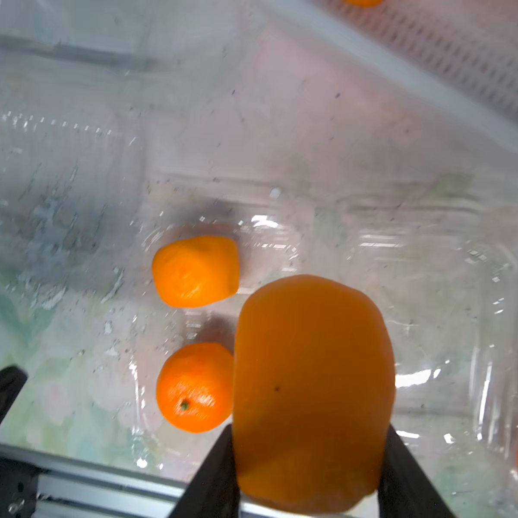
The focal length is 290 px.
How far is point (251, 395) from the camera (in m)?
0.081
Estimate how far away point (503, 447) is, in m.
0.297
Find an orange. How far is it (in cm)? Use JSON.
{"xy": [315, 360], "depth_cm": 8.0}
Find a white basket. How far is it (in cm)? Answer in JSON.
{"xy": [476, 60], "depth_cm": 26.6}
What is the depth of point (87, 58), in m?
0.305
